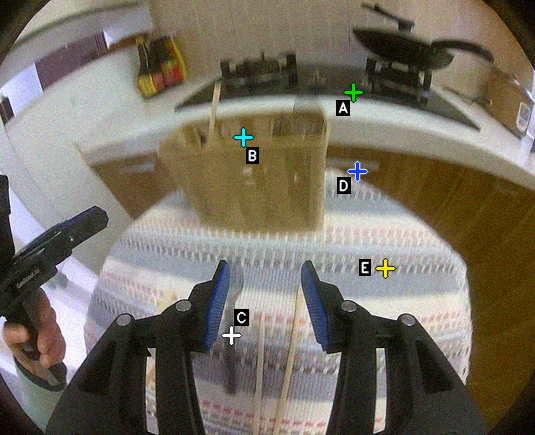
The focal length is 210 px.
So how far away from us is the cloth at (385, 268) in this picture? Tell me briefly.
The z-distance from the camera to the cloth at (385, 268) is 22.6 centimeters.
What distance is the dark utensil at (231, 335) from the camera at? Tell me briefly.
The distance between the lens and the dark utensil at (231, 335) is 20.9 centimeters.
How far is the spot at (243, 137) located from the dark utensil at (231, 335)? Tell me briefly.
Between the spot at (243, 137) and the dark utensil at (231, 335), the distance is 24.2 centimeters.
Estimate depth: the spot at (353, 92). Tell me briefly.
Looking through the camera, the spot at (353, 92) is about 32.7 centimeters away.
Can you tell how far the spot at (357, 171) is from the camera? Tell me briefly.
The z-distance from the camera to the spot at (357, 171) is 34.8 centimeters.
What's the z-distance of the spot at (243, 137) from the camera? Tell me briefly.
The range from the camera to the spot at (243, 137) is 24.8 centimeters.
